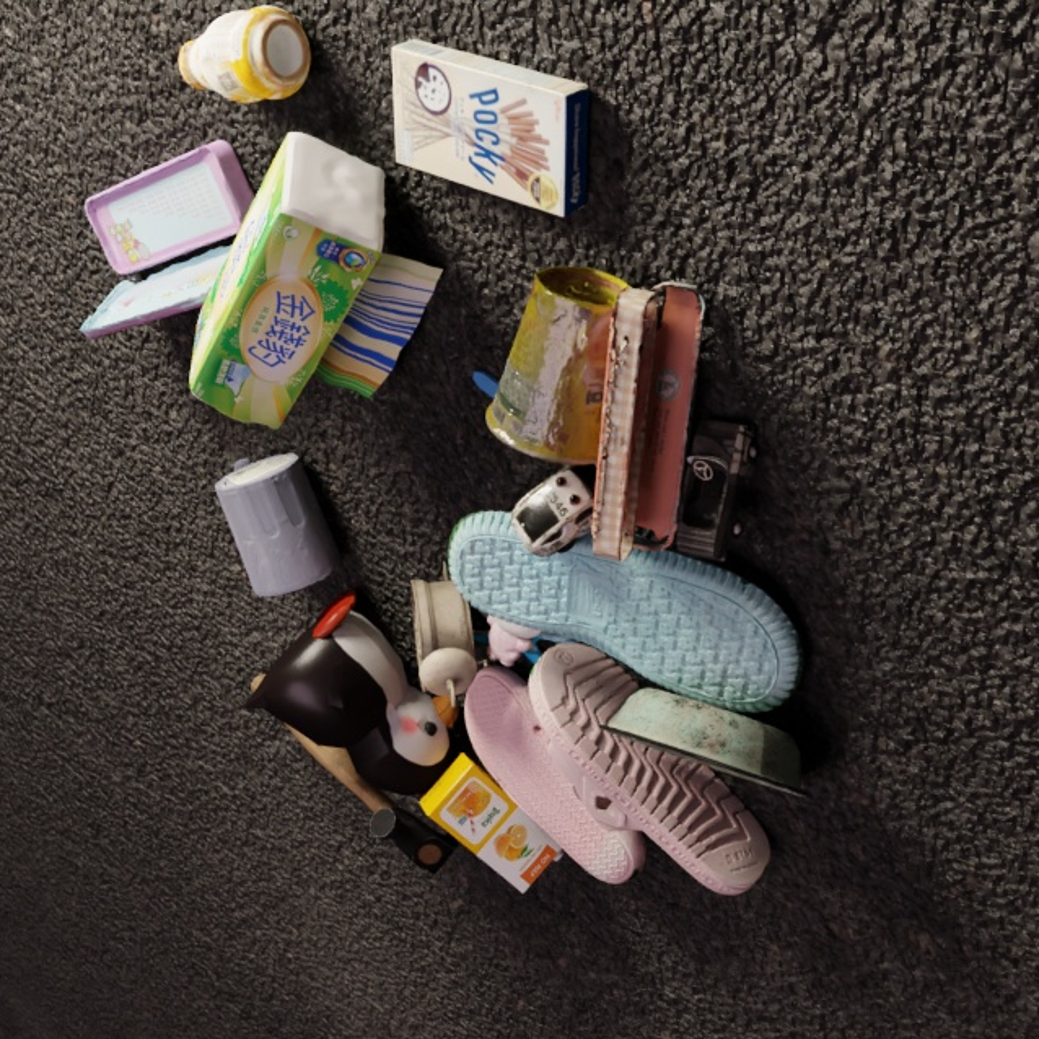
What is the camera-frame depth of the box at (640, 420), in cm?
97.1
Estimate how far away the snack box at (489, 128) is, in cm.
98.1
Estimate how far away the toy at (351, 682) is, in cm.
134.0
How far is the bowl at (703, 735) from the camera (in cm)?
107.3
